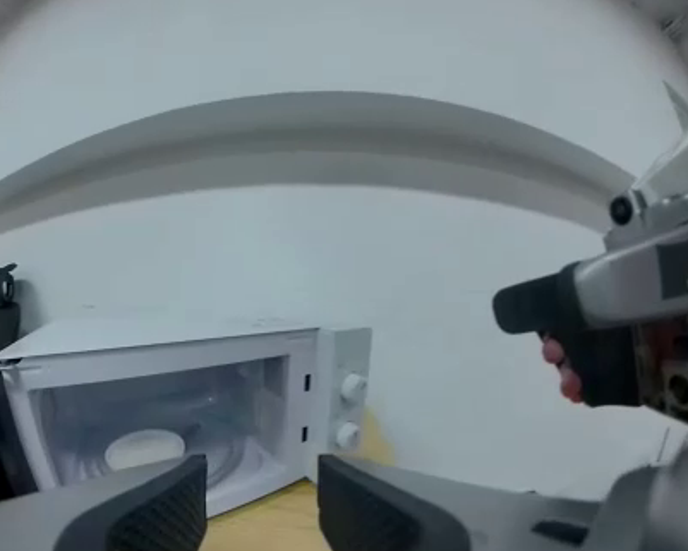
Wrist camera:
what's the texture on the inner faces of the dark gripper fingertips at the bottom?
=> They have a ridged, crosshatched grip texture.
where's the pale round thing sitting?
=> It's inside the open microwave, toward the left side.
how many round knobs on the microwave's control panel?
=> two knobs
How far from the camera would you say the spot located at (x=144, y=450) is?
=> 0.210 m.
